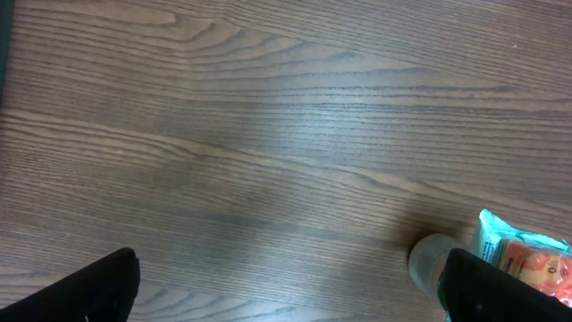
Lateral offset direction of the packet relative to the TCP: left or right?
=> right
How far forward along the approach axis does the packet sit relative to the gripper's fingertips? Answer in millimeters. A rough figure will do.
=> approximately 79 mm
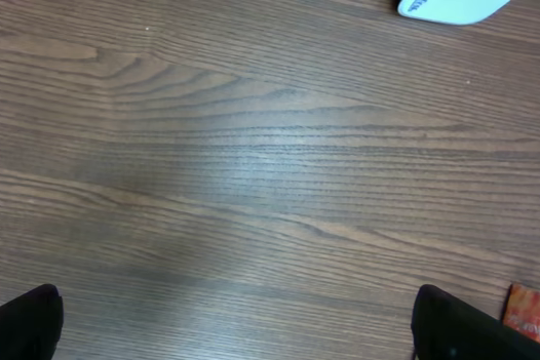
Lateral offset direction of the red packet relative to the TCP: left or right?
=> right
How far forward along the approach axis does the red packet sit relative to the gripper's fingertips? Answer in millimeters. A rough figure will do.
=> approximately 163 mm
